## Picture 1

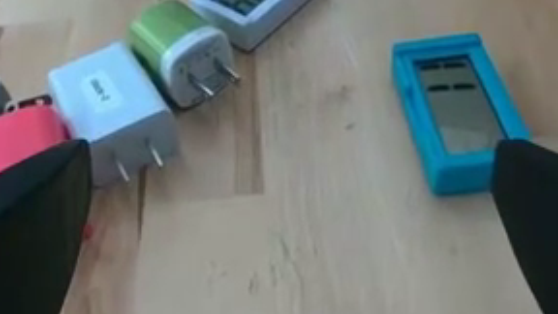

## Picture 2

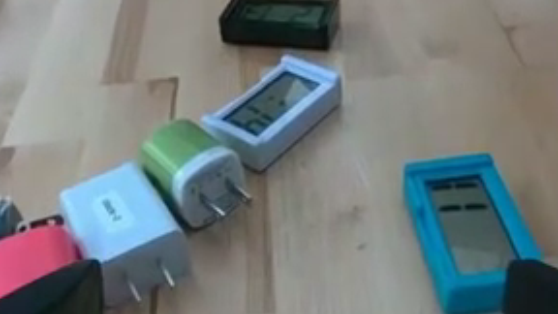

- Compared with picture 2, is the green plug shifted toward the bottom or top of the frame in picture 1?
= top
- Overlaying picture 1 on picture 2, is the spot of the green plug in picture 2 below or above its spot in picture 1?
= below
